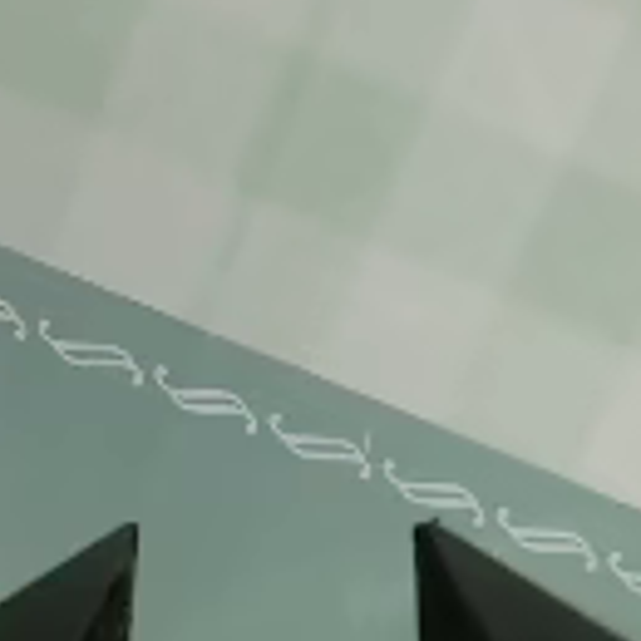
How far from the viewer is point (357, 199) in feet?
1.010

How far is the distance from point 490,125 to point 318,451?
0.341 ft

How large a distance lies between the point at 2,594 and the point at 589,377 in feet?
0.609

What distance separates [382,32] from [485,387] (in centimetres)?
10.2

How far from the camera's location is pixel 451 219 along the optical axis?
30.8 centimetres

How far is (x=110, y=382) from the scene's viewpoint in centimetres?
32.5

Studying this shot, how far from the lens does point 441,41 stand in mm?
296

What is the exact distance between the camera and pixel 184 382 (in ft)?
1.059

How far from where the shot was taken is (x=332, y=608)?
341 millimetres

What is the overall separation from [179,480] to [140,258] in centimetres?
6.8

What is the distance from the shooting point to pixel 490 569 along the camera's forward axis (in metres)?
0.172

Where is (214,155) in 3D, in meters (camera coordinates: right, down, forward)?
(-0.029, -0.045, 0.306)

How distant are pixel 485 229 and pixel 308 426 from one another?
0.075 meters

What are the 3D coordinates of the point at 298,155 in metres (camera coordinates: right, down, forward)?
(-0.006, -0.045, 0.305)

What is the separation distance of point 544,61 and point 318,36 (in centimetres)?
5.9

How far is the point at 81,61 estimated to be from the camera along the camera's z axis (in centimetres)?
30.0

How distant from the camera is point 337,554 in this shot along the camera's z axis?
1.106 feet

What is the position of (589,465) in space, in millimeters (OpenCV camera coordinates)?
(77, 42, 327)
